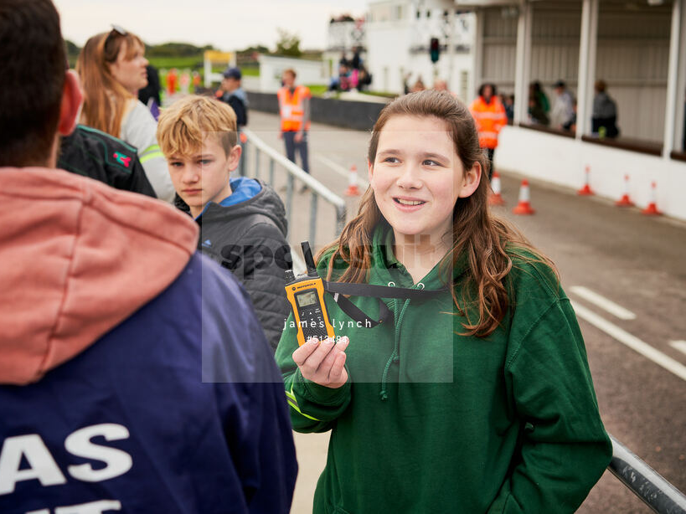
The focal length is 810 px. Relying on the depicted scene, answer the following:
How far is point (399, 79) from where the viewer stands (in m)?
50.7

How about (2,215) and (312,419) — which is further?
(312,419)

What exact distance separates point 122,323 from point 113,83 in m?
3.30

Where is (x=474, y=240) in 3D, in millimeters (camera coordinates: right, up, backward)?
(339, 42, -2087)

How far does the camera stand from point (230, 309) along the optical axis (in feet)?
4.24

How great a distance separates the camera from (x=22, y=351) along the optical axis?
108 cm

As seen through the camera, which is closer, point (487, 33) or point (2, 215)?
point (2, 215)

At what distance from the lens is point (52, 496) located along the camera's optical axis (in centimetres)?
120

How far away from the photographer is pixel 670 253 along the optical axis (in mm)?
10411

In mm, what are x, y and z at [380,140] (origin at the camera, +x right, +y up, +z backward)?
(102, 317, -2192)

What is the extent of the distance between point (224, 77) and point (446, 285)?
11799 millimetres

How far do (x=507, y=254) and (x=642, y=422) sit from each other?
12.2 feet

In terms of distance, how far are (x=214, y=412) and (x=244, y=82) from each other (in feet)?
209

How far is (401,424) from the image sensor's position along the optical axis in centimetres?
199

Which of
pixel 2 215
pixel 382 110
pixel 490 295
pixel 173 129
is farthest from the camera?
pixel 173 129

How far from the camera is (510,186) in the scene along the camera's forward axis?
55.3ft

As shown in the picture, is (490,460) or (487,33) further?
(487,33)

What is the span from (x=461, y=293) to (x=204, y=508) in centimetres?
94

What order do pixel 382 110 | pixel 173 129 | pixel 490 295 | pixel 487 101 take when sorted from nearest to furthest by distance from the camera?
pixel 490 295 → pixel 382 110 → pixel 173 129 → pixel 487 101

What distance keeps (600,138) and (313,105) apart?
19.1 metres

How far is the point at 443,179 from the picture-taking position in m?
2.08

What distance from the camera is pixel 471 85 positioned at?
22009mm

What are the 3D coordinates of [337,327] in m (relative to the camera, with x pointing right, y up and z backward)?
(-0.01, -0.18, -2.05)
